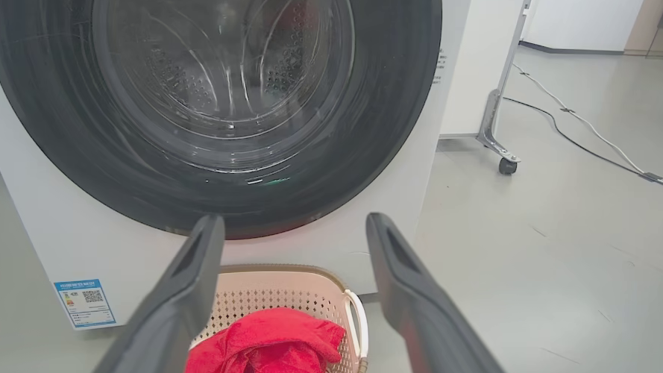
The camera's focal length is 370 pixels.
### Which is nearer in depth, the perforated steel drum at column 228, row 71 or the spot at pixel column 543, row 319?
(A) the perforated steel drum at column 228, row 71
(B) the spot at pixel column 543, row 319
(A) the perforated steel drum at column 228, row 71

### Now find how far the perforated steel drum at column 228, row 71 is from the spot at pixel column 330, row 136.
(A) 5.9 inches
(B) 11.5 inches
(A) 5.9 inches

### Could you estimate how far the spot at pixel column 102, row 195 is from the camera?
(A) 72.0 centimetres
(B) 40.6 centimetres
(B) 40.6 centimetres

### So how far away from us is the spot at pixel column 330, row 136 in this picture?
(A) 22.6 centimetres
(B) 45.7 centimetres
(B) 45.7 centimetres

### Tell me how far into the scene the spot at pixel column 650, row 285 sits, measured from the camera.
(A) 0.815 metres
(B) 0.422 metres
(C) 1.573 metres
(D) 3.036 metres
(A) 0.815 metres

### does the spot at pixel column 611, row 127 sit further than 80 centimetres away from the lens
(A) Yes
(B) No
(A) Yes

